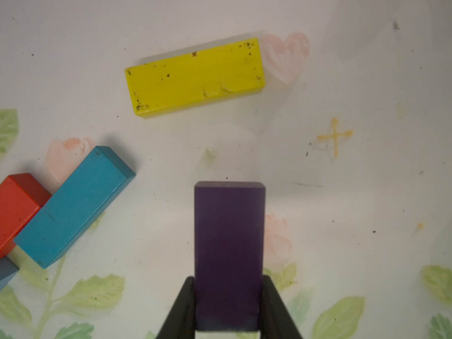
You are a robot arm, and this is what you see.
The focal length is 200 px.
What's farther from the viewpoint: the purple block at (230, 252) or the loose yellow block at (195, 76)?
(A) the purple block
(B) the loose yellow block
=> B
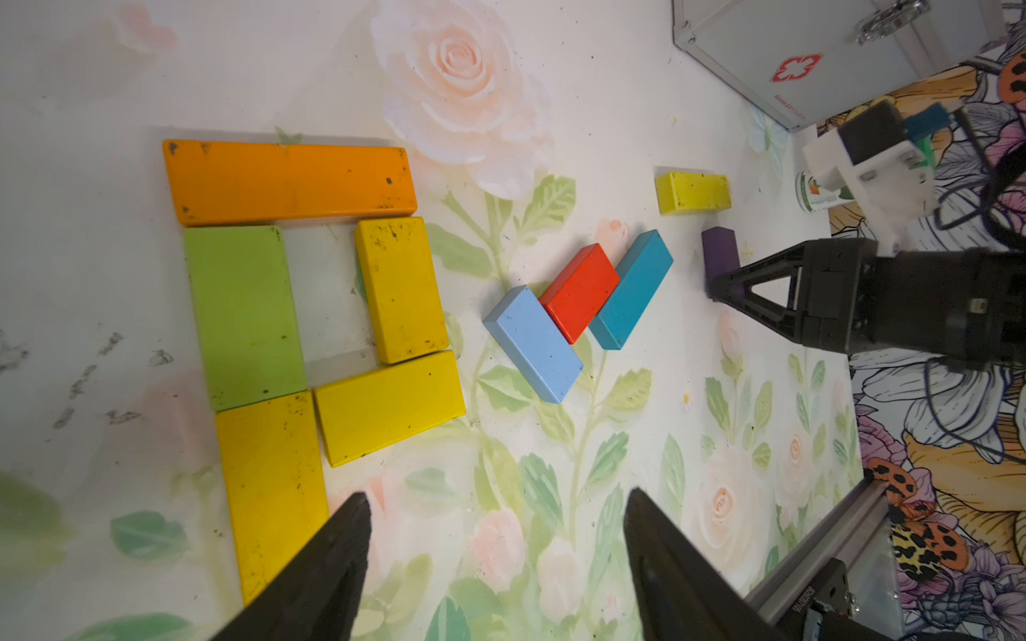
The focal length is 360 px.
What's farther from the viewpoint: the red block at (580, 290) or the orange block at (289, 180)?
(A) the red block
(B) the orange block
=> A
